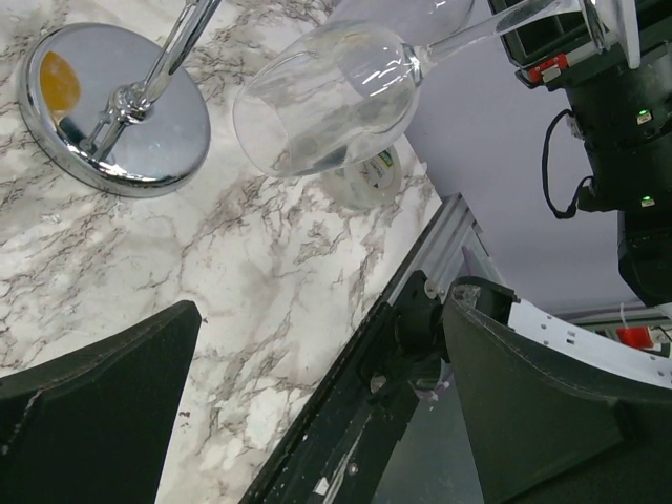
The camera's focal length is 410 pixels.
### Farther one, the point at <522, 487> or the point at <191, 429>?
point at <191, 429>

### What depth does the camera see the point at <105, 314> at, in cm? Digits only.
31.3

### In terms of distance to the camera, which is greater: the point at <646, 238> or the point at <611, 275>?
point at <611, 275>

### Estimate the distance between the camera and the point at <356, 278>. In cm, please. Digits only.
51.8

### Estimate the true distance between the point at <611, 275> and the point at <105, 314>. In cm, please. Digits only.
74.5

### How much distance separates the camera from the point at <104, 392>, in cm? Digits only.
8.9

